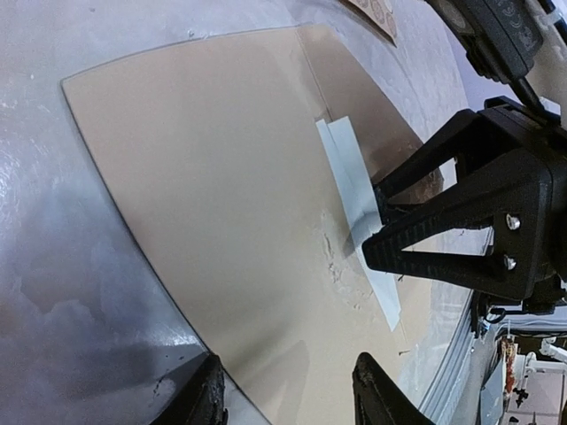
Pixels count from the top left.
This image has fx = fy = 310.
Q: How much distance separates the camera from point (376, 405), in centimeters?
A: About 7.0cm from the camera.
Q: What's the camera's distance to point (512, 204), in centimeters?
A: 9.2cm.
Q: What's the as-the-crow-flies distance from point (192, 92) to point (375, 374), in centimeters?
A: About 10.4cm apart.
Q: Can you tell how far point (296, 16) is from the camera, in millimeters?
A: Approximately 140mm.
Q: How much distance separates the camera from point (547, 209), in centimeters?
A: The camera is 8.6cm from point (547, 209).
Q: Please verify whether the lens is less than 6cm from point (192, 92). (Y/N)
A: N
